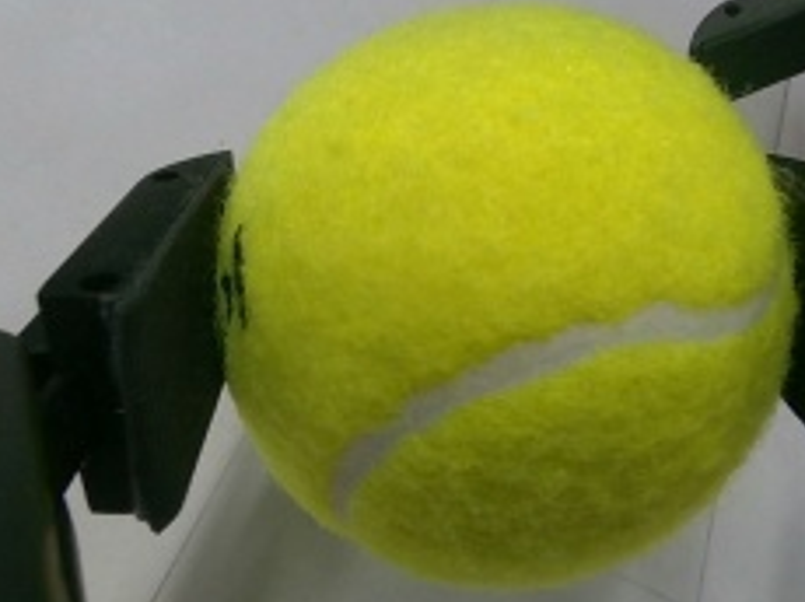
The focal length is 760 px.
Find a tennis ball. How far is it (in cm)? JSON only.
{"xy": [509, 299], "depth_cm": 5.7}
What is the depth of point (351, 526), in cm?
7.2
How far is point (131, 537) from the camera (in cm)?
12.5
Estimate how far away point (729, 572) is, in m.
0.154
